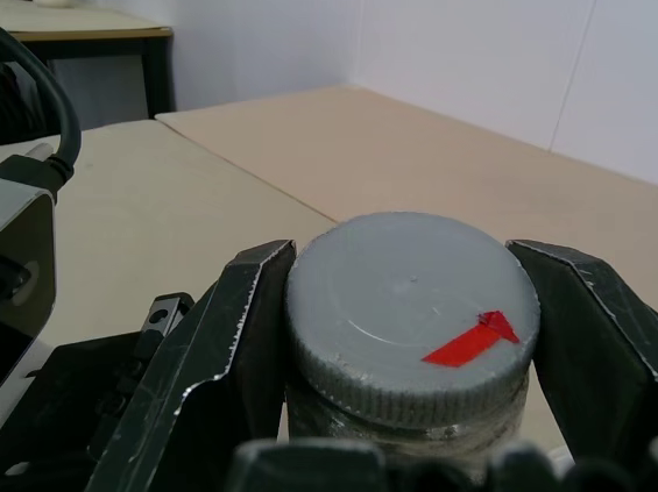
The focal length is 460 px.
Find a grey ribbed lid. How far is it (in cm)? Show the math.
Position in the image: (384, 289)
Edges: (289, 320), (538, 320)
Size in pixels = 538 - 289 = 249 px
Real size: about 4.2 cm
Distance from the camera = focal length * real size / size in pixels = 460 * 4.2 / 249 = 7.8 cm
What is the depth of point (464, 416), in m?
0.07
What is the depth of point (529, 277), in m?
0.09
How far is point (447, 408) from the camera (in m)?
0.07
